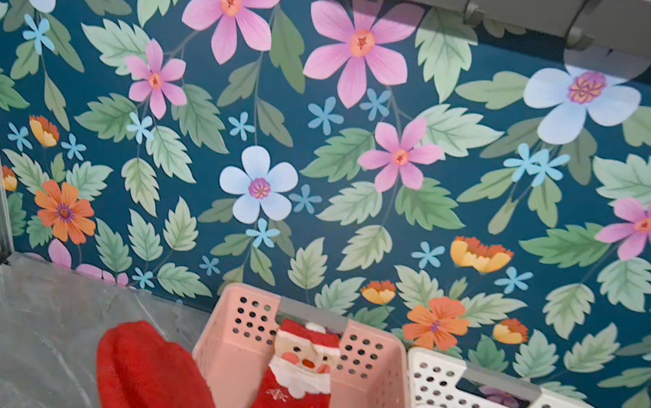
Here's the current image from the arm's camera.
distance the spot at pixel 609,349 and the spot at pixel 46,90
(in cm)

70.9 cm

So is the spot at pixel 320,384 further from the camera than 100 cm, would you say?

no

the depth at the spot at pixel 478,161? (in cm)

48.7 cm

Tell me the distance between the camera and the spot at pixel 46,90. (in cm)

45.5 cm

How far do you reckon the spot at pixel 478,161 is from the spot at pixel 320,384? (in cm)

27.4 cm

